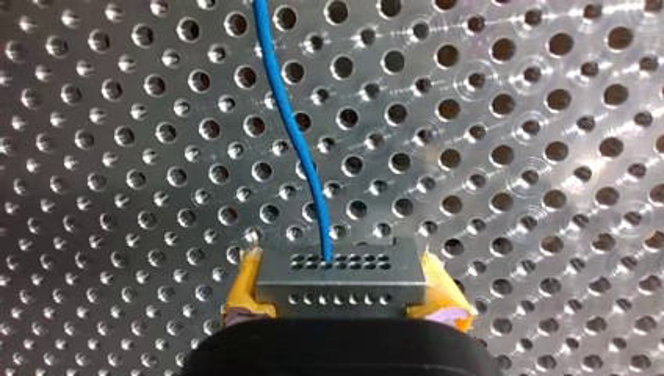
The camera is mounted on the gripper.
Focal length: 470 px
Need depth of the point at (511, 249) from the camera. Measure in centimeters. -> Around 20.3 centimeters.
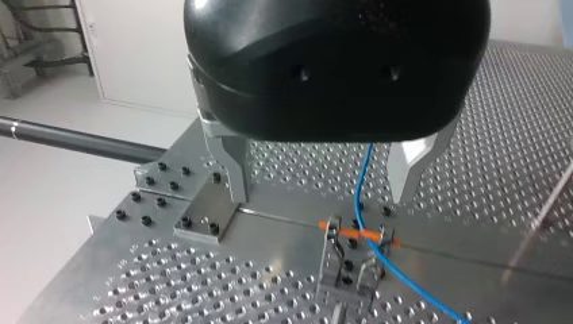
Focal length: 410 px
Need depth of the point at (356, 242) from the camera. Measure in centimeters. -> Around 41.4 centimeters.
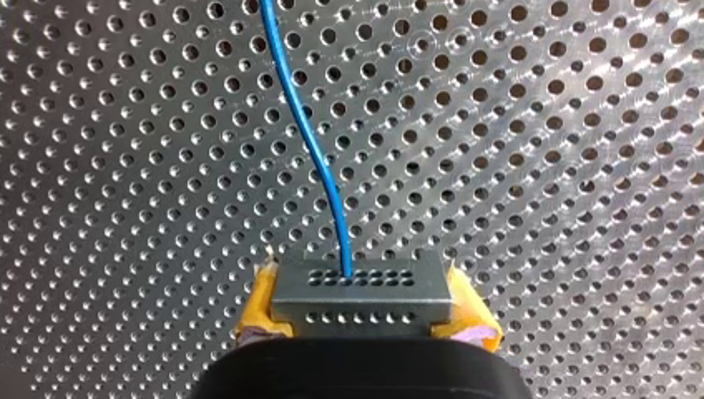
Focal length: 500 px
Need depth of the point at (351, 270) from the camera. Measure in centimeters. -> Around 12.1 centimeters.
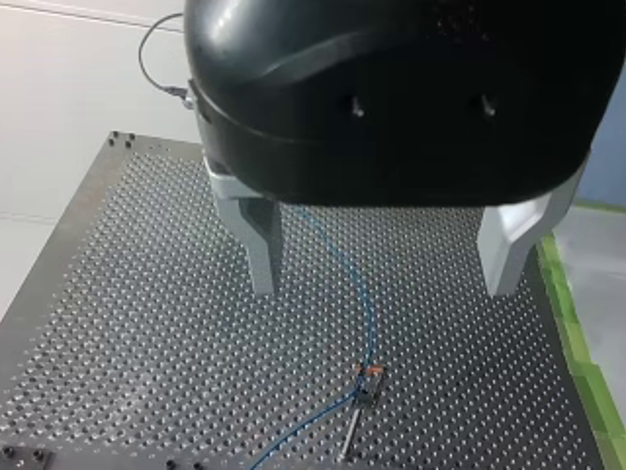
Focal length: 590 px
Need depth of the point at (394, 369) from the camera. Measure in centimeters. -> Around 81.0 centimeters.
